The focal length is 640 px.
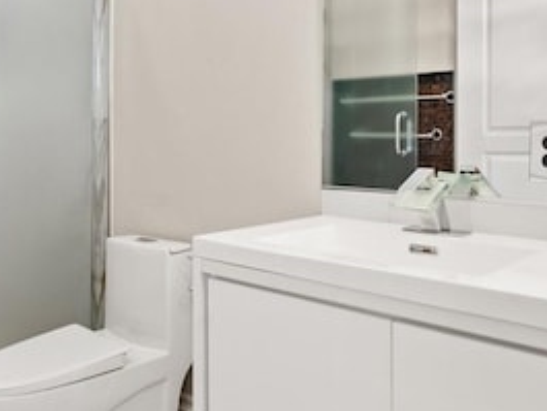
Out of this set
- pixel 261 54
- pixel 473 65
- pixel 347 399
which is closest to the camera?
pixel 347 399

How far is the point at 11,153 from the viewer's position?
215 cm

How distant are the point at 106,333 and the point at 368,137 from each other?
1.11 m

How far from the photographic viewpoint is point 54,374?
1753 millimetres

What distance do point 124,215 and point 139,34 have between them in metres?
0.67

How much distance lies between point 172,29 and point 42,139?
0.60 metres

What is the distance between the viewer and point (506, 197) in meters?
1.43

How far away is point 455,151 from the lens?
1.51 metres

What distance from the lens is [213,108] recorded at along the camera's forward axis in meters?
2.04

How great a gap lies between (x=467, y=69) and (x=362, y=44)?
1.00 feet

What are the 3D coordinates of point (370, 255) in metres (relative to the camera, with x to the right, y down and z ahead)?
(0.22, 0.11, 1.49)

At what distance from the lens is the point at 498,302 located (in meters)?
0.92

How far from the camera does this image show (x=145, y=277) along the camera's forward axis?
2062 millimetres

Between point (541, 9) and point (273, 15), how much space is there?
77 centimetres

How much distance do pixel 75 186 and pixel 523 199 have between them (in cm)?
160

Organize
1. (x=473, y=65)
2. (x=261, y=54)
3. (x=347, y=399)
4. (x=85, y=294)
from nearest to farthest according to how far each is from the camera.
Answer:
(x=347, y=399)
(x=473, y=65)
(x=261, y=54)
(x=85, y=294)

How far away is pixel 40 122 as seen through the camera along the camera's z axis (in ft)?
7.31

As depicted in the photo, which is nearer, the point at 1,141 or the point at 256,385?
the point at 256,385

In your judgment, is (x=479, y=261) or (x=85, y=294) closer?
(x=479, y=261)

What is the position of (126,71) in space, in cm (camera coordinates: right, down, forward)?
(-54, -50, 235)

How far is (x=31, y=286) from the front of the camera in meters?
2.26

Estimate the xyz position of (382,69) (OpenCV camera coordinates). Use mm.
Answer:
(282, -353, 1626)

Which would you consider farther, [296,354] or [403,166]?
[403,166]
